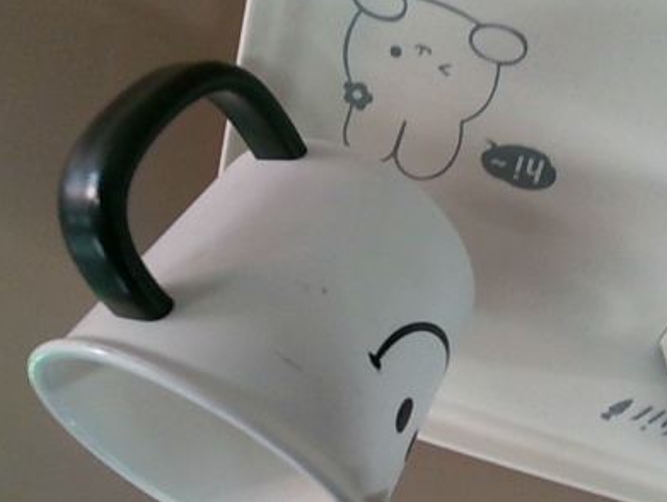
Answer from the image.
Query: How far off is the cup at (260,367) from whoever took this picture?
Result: around 0.137m
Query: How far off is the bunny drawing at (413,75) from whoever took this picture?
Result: around 0.228m
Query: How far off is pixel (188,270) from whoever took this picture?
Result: around 0.152m
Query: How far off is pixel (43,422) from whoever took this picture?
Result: around 0.374m
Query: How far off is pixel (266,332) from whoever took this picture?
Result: around 0.142m
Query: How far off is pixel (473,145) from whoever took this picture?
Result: around 0.236m
